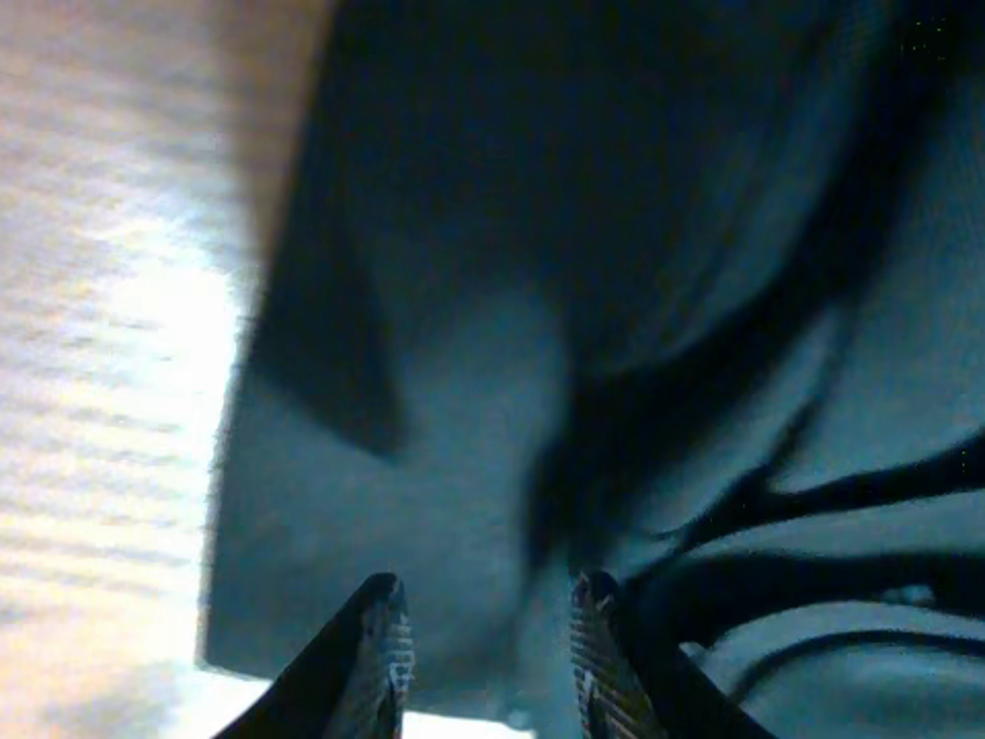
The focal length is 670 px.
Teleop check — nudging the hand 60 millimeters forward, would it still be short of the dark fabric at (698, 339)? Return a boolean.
false
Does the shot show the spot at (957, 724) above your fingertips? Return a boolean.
false
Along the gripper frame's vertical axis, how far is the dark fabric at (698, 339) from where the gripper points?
up by 32 millimeters
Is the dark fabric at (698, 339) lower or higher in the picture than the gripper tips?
higher
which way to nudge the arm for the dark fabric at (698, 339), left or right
right
